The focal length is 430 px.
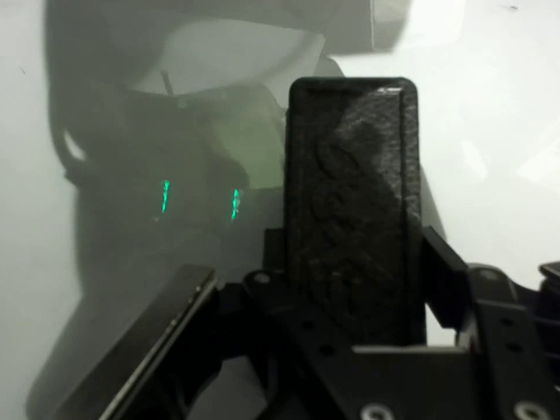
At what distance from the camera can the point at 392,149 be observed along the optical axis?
0.151 m

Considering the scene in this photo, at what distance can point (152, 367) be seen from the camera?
0.088 metres

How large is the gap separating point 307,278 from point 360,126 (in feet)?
0.187

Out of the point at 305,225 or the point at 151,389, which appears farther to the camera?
the point at 305,225

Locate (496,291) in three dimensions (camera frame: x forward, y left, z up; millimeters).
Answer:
(113, -57, -22)

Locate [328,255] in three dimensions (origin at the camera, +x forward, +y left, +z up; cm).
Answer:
(14.2, -1.6, -1.5)

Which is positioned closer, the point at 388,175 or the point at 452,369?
the point at 452,369

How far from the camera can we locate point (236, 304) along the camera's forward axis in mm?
119

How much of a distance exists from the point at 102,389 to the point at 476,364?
0.248ft

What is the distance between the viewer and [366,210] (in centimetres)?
14.5

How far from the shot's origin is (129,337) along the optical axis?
9.6 centimetres

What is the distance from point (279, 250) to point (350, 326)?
0.034 meters

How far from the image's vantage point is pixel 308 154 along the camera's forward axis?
0.151 m

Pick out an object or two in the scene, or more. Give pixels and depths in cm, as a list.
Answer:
- black block-shaped eraser (353, 205): 14.6 cm

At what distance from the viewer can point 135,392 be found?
0.081m

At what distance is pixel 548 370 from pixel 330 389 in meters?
0.043

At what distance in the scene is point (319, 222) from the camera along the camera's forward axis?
14.5 cm
